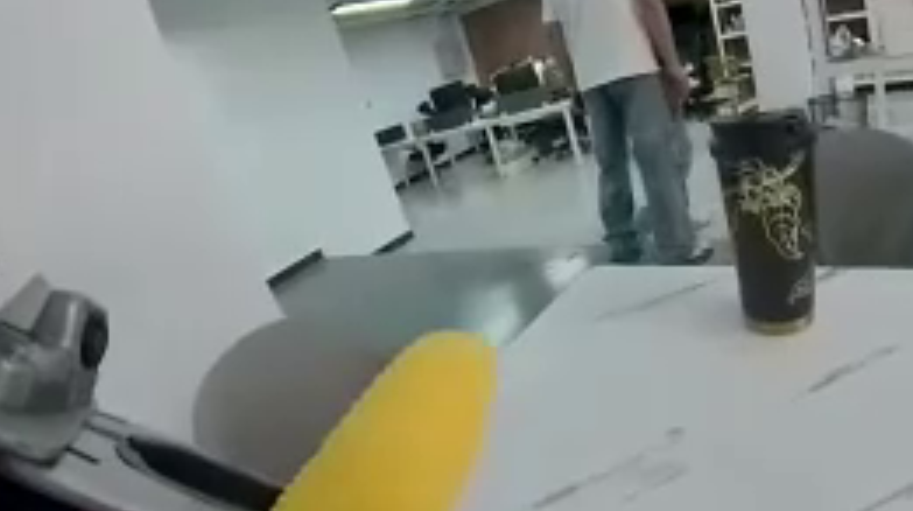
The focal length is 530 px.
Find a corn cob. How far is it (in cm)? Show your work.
Location: (390, 446)
Endpoints: (349, 410), (465, 488)
Span in pixels = sqrt((465 - 349)**2 + (488 - 410)**2) = 140 px
Actual span ~ 4.0 cm
Distance = focal length * actual span / span in pixels = 530 * 4.0 / 140 = 15.1 cm
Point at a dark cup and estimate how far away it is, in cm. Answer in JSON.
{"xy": [771, 260], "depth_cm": 40.9}
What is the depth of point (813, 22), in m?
1.704
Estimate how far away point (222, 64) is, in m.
3.681
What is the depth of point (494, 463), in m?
0.414
